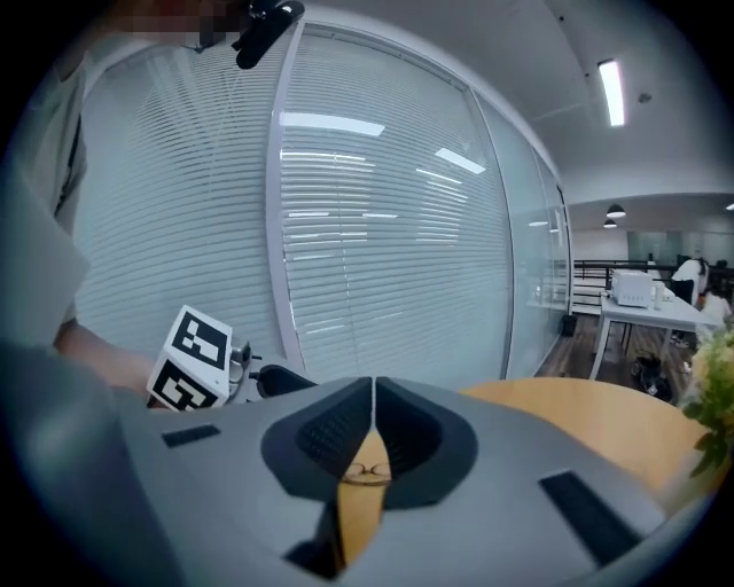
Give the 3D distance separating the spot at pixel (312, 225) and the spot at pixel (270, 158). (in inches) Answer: Roughly 8.0 inches.
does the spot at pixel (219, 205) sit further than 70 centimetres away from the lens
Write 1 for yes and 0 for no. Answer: 0
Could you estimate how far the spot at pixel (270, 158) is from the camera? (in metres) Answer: It's 0.326 metres away.
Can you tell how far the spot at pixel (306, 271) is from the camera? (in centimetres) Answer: The camera is 41.6 centimetres from the spot at pixel (306, 271).
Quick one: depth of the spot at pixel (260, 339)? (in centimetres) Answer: Approximately 38.4 centimetres.
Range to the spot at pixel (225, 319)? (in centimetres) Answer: 34.4 centimetres.
